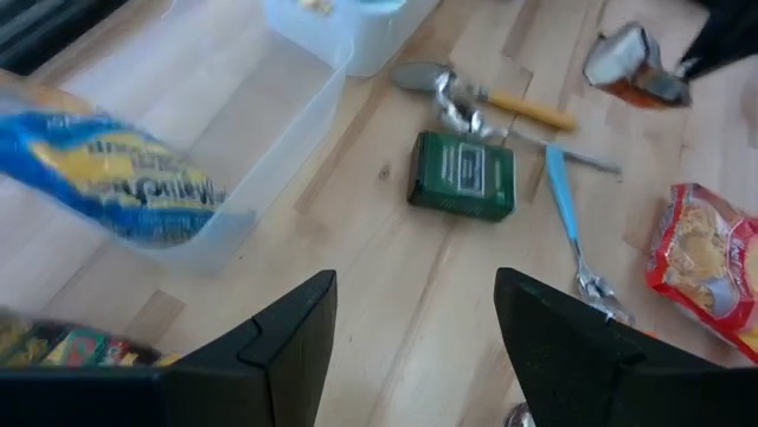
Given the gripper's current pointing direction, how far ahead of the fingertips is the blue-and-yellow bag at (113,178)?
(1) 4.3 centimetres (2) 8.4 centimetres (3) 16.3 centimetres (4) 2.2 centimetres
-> 2
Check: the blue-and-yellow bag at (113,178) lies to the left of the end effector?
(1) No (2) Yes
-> 2
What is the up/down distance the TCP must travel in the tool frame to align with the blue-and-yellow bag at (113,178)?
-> Up by 1.0 centimetres.
